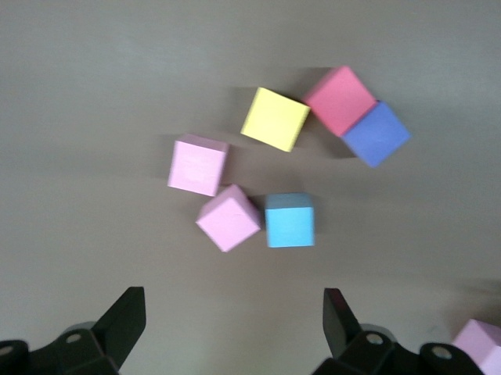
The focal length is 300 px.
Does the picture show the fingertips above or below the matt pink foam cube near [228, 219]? below
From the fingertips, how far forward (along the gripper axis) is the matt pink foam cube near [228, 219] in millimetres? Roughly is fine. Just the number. 253
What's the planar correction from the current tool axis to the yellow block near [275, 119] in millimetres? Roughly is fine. right: 38 and up: 131
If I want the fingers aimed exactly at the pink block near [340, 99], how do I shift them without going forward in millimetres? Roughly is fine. right: 114 and up: 153
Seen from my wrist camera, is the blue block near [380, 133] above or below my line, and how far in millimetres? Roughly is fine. up: 115
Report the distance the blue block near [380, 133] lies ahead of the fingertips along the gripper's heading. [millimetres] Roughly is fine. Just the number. 221
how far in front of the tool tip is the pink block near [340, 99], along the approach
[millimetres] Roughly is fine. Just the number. 211
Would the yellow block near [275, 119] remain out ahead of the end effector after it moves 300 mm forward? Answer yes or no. no
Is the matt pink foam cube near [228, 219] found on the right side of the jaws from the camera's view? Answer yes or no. no
